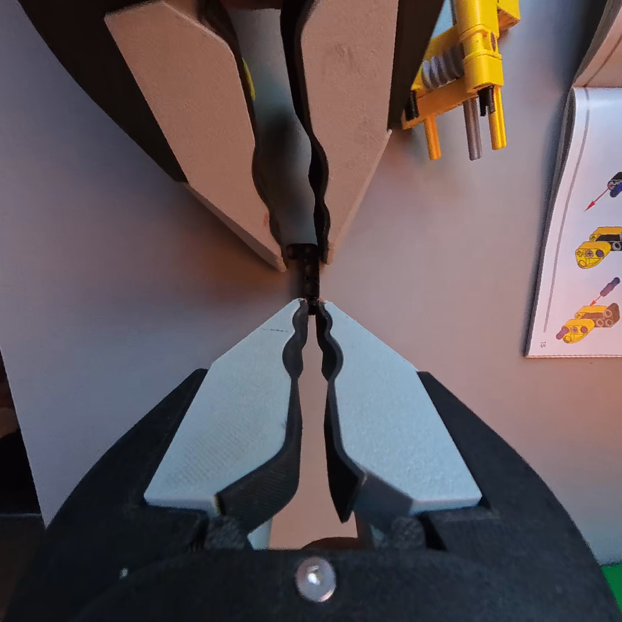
**Taking depth into account, what's the distance between the point at column 68, row 297 and the point at column 148, row 312, in centimetres? No need to be exact. Number only.**
4

**I'd like to know the distance between the point at column 281, row 290 and the point at column 157, row 228. I need it in centimetres. No need to be exact. Number only.**
6

**depth from camera for the point at column 148, row 312
I need it in centimetres. No need to be exact. Number only.**
17

**Give the depth of the point at column 281, row 290 relative to the camera. I need it in centimetres. No need to be exact. Number only.**
17

**Guess how far the point at column 519, row 289 is from the lens. I need it in centimetres. No need to be exact. Number only.**
17

**farther from camera: the point at column 410, row 519 or the point at column 68, row 297?**
point at column 68, row 297

